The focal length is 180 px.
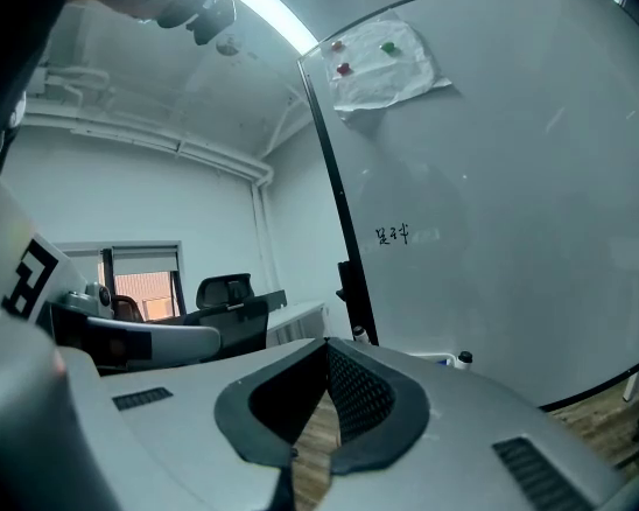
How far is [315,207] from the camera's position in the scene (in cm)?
240.0

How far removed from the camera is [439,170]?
201mm

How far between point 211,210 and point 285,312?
1.66 m

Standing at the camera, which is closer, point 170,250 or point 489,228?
point 489,228

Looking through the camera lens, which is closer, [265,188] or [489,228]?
[489,228]

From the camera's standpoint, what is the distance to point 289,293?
267.5 centimetres

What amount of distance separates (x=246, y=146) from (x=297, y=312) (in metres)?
2.75

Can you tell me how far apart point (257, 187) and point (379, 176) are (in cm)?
290.5

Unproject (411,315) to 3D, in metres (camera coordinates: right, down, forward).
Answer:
(0.135, 0.089, 0.236)

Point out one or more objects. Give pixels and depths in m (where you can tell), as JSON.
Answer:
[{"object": "marker cap", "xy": [465, 361], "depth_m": 0.131}, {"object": "whiteboard", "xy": [515, 218]}]

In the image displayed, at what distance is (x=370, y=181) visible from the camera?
261mm

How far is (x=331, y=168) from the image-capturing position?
300 mm

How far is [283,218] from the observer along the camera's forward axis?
267.9 centimetres

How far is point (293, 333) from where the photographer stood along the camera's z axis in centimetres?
258.2

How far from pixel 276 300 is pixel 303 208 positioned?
4.504 feet

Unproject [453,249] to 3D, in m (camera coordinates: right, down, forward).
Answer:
(0.177, -0.009, 0.199)

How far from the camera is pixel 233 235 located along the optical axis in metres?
2.33

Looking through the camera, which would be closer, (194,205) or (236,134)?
(194,205)
